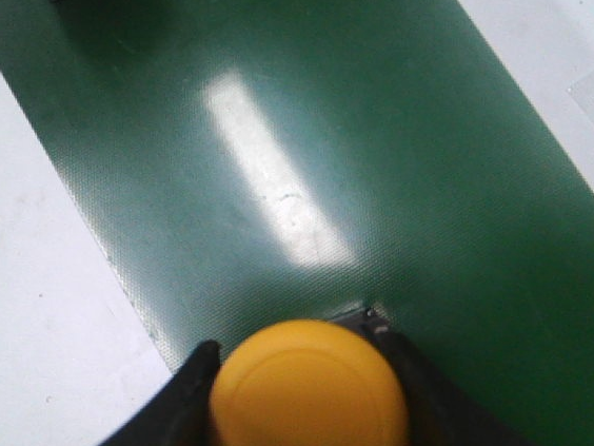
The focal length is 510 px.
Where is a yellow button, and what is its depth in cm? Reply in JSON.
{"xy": [308, 404], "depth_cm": 8.9}
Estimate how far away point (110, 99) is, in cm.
18.0
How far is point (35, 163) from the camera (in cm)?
25.7
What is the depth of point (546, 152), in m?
0.170
